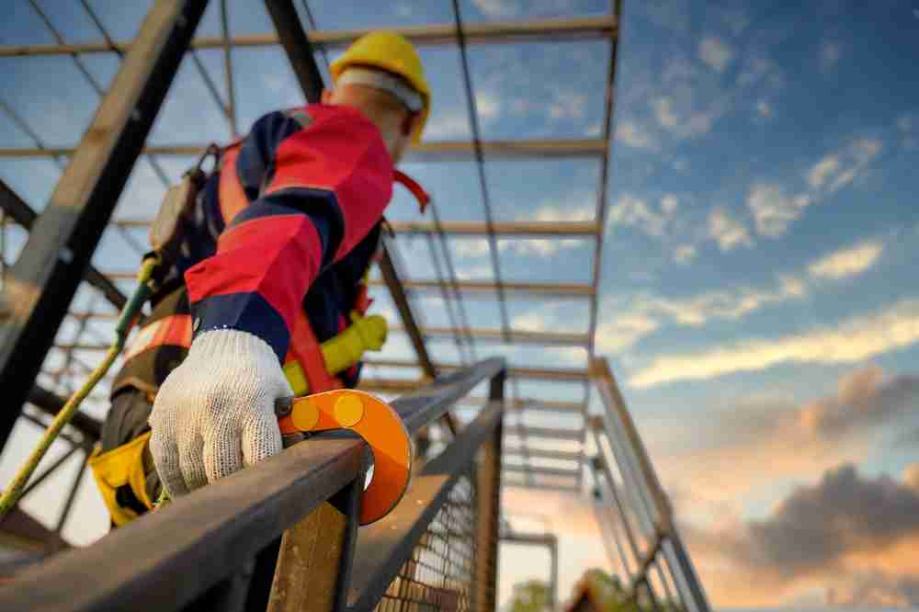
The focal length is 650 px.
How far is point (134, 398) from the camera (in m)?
1.113
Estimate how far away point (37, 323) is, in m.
0.923
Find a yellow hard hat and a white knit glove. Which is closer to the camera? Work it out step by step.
Yellow hard hat: pixel (390, 62), depth ~ 150.5 cm
White knit glove: pixel (216, 410), depth ~ 70.8 cm
Comparison: 70.8 < 150.5
Closer to the camera: white knit glove
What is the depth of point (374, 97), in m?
1.468
